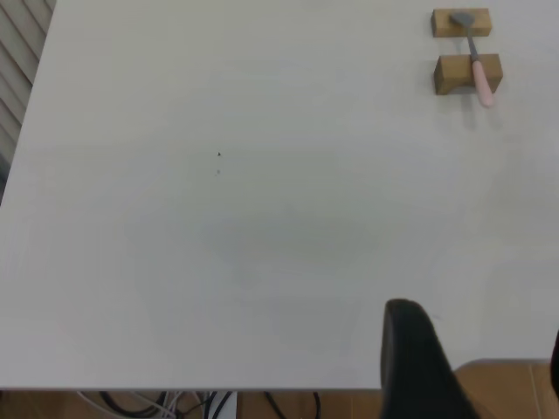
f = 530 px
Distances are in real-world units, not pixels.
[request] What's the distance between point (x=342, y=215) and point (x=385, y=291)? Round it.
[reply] 0.09 metres
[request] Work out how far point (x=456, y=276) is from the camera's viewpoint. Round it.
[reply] 0.49 metres
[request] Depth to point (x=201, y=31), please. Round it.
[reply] 0.63 metres
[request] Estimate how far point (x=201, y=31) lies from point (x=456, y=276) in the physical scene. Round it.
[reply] 0.40 metres
